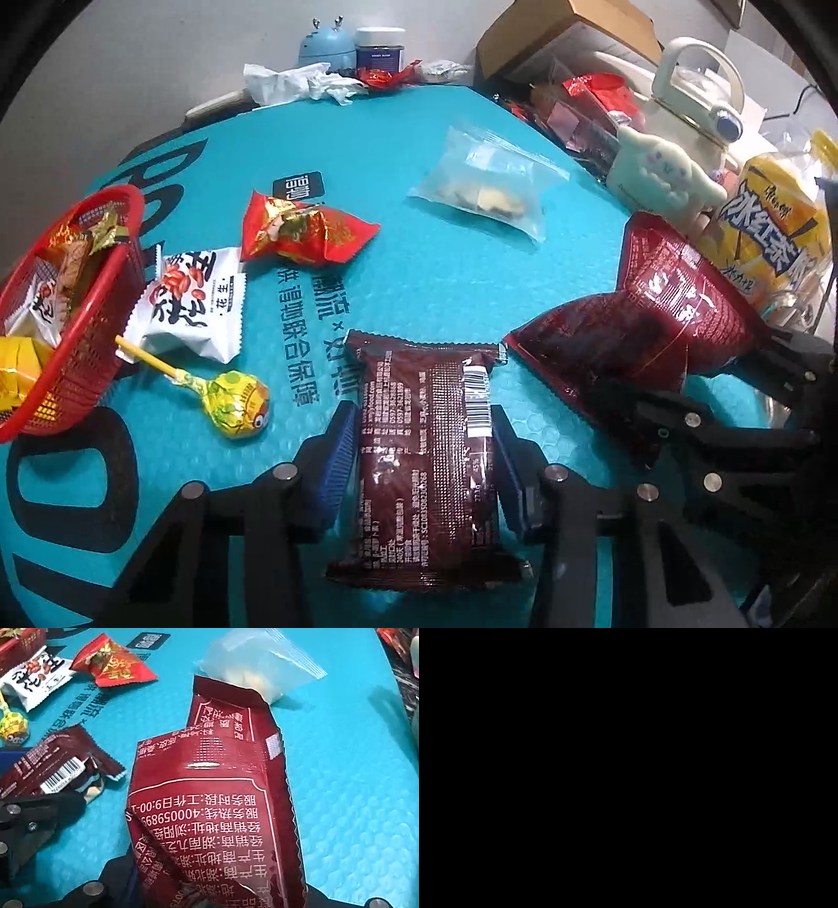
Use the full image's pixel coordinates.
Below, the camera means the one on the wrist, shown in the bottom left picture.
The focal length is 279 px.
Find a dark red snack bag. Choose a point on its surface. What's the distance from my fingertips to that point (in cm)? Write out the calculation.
Where the fingertips would meet: at (198, 839), depth ≈ 12.9 cm
Dark red snack bag: at (219, 815), depth ≈ 7.6 cm
Ahead = object depth - fingertip depth = 7.6 - 12.9 = -5.3 cm
Right of the fingertips ≈ 0.5 cm
Down from the fingertips ≈ -2.2 cm
Distance = √(ahead² + right² + down²) = √((-5.3)² + 0.5² + (-2.2)²) = 5.8 cm
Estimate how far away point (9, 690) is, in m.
0.204
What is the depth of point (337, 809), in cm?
13.4
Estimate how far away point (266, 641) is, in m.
0.178
